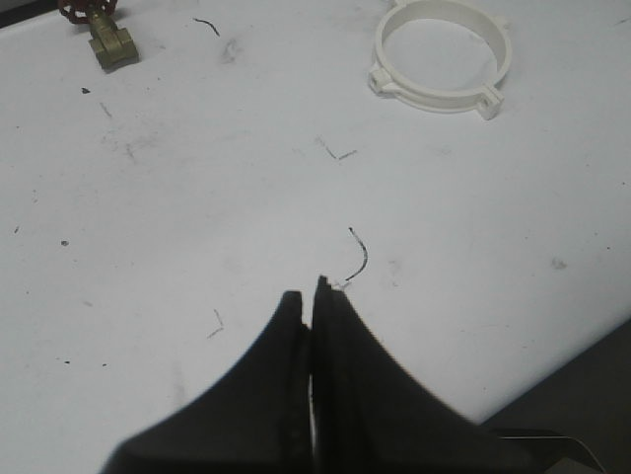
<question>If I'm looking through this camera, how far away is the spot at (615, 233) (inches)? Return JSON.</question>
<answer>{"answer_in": 14.1}</answer>
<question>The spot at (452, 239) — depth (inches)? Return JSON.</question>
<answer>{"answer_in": 14.0}</answer>
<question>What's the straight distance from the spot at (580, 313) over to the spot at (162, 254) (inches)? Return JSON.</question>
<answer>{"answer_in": 11.5}</answer>
